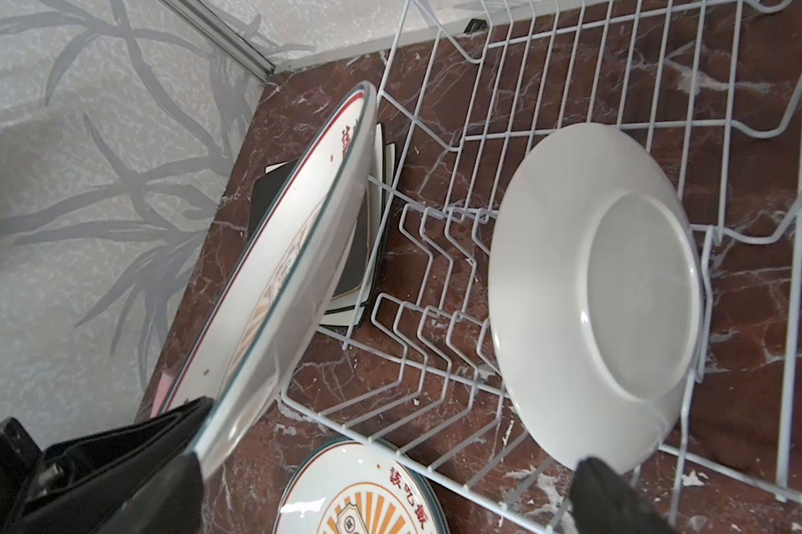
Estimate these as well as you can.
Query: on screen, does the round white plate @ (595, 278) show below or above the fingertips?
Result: above
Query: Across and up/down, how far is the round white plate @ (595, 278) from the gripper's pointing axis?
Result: 12.1 cm to the right, 5.2 cm down
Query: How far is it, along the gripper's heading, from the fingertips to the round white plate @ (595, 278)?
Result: 14.6 cm
